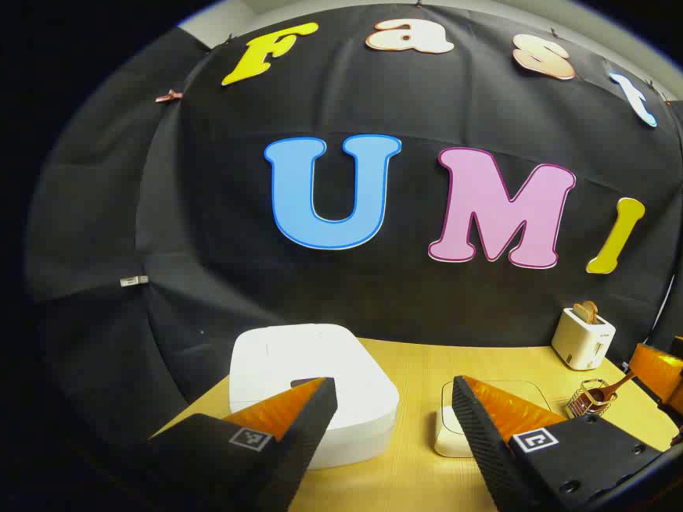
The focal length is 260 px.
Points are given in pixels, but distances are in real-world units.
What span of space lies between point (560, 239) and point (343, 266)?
0.575 metres

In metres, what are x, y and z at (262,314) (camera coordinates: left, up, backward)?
(0.275, -0.218, -0.803)

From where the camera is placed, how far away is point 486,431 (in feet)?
0.218

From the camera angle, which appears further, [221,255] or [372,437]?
[221,255]

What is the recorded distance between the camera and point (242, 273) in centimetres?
74.1

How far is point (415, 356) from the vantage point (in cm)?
64.2

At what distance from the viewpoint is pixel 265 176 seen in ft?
1.991

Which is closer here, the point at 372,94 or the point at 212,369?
the point at 372,94

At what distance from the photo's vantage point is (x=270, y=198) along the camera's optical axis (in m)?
0.624

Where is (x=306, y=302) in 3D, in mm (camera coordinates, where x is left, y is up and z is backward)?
(108, -153, -730)

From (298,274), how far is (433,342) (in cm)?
46.0

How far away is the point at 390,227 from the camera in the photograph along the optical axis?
572 mm

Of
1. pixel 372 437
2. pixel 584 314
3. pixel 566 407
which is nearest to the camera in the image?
pixel 372 437

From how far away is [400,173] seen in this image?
1.701ft

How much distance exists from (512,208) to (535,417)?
1.792ft

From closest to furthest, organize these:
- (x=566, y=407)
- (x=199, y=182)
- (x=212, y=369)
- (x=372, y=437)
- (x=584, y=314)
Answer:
(x=372, y=437) < (x=566, y=407) < (x=584, y=314) < (x=199, y=182) < (x=212, y=369)

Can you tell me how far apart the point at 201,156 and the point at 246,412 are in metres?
0.802

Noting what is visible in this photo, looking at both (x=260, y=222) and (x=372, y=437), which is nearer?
(x=372, y=437)

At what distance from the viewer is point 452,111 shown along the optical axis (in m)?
0.430

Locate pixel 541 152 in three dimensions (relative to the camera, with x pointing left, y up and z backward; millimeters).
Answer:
(-436, 289, -392)

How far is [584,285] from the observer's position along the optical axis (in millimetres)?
457

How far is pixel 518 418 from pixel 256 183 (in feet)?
2.303

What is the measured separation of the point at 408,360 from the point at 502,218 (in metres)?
0.494
